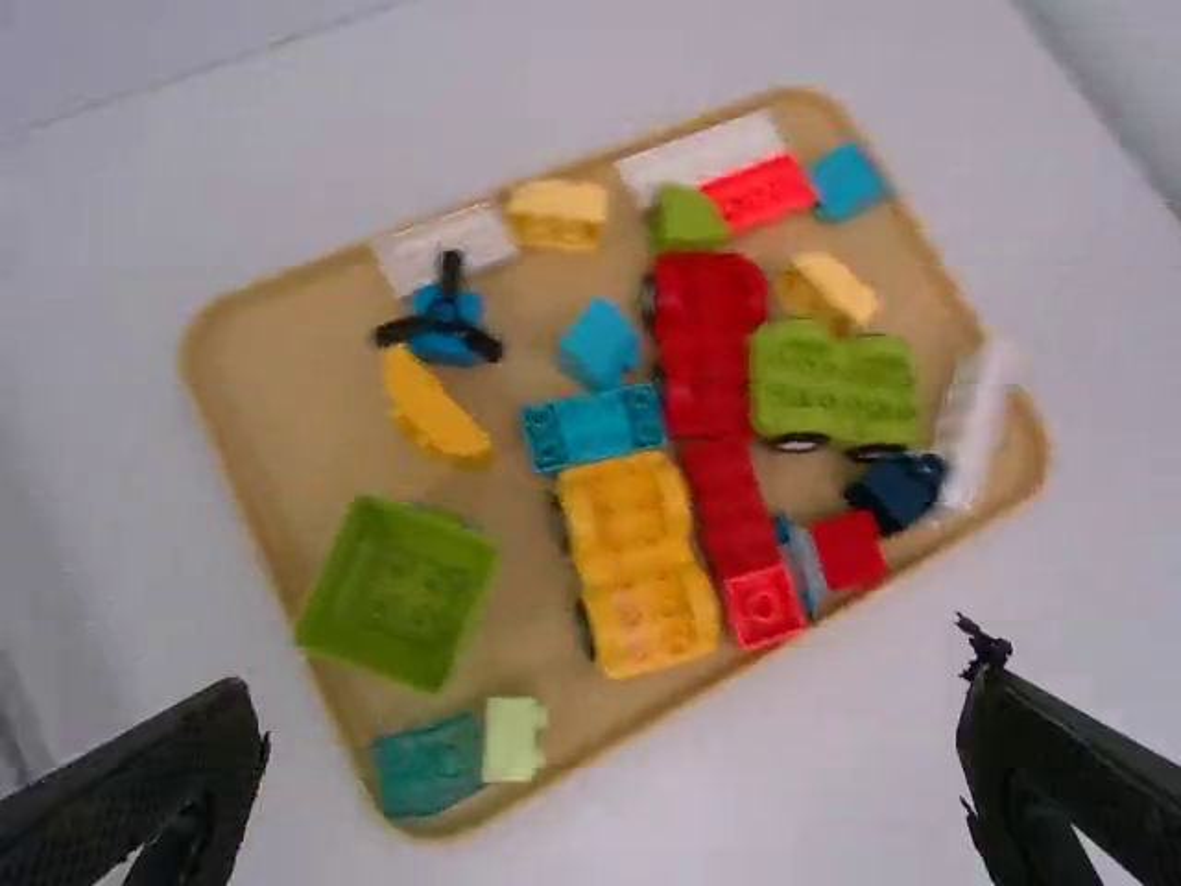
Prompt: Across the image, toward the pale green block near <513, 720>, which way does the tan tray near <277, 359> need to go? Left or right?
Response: right

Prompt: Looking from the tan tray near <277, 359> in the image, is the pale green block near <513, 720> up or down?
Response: down

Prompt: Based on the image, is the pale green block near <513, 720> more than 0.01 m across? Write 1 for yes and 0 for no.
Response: 1

